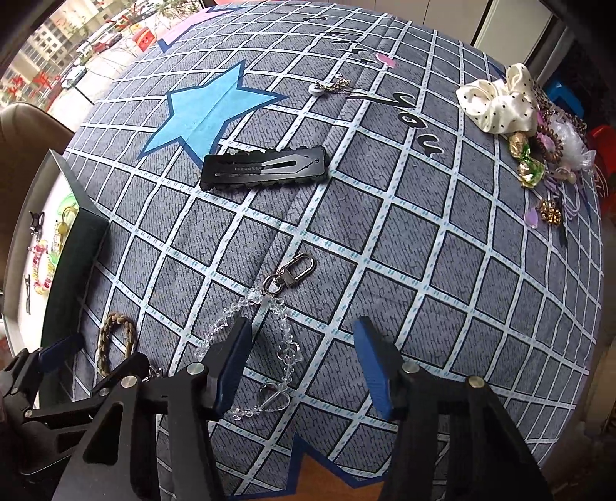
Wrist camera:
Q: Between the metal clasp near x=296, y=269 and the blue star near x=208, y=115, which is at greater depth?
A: The blue star
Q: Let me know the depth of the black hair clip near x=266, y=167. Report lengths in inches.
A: 5.5 in
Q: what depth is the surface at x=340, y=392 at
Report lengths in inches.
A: 4.8 in
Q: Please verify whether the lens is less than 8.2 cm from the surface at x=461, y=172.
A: No
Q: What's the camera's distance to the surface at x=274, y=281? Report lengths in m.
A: 0.134 m
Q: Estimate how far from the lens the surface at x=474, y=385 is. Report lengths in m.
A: 0.059 m
